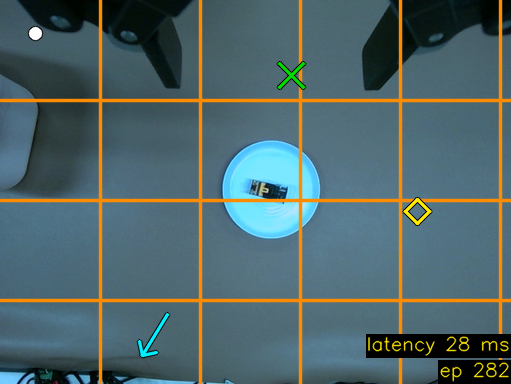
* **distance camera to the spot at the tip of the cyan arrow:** 59.6 cm.
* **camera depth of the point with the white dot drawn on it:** 58.6 cm.
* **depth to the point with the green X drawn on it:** 60.8 cm.
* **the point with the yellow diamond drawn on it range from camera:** 62.0 cm.
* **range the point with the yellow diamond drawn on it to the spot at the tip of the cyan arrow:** 61.3 cm.
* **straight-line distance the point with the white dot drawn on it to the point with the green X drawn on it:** 49.9 cm.
